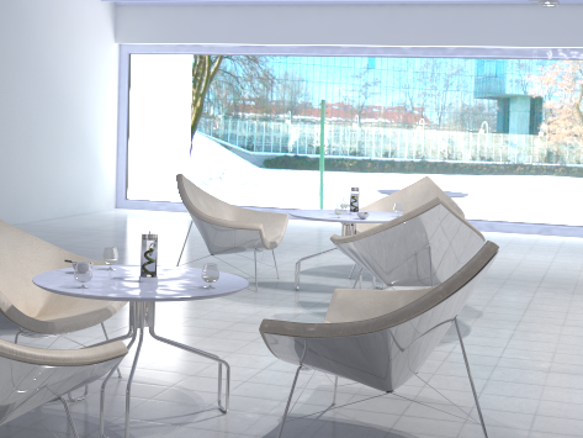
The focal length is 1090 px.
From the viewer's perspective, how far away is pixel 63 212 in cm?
1205

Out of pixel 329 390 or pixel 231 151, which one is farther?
pixel 231 151

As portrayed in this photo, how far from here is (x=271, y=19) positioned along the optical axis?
12.4 metres

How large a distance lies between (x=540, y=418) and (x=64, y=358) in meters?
2.16

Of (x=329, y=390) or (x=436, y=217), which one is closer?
(x=329, y=390)

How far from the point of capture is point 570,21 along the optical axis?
11490 mm

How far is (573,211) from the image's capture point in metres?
13.4

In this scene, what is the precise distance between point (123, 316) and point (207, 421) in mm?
2187

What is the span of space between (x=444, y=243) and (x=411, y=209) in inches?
85.2

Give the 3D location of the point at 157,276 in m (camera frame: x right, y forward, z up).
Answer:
(-0.51, 4.15, -0.22)

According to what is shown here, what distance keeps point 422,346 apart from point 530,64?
10076 mm

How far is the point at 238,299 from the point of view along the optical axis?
277 inches

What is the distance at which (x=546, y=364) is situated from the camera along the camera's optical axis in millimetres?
5464

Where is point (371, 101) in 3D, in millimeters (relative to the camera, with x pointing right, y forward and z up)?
(1020, 13969, 1497)

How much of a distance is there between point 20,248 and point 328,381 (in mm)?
1525

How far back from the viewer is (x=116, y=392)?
4584 millimetres

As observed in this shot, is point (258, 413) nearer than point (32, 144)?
Yes

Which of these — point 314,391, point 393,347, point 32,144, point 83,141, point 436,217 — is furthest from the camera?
point 83,141

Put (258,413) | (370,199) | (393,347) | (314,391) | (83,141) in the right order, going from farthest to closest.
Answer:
(370,199) → (83,141) → (314,391) → (258,413) → (393,347)

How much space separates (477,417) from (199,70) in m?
10.7

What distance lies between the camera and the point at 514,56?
11812mm

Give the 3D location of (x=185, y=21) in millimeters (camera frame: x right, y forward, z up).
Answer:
(-1244, 12724, 2314)

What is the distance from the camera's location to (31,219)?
11396mm
